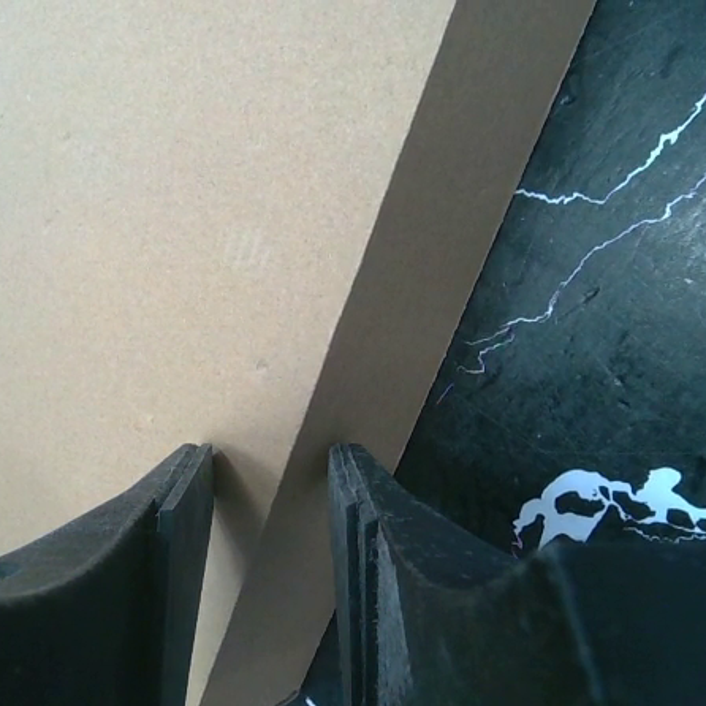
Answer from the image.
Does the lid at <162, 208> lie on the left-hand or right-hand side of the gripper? left
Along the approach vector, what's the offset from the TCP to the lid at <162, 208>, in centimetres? 5.0 centimetres
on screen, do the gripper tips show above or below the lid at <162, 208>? below
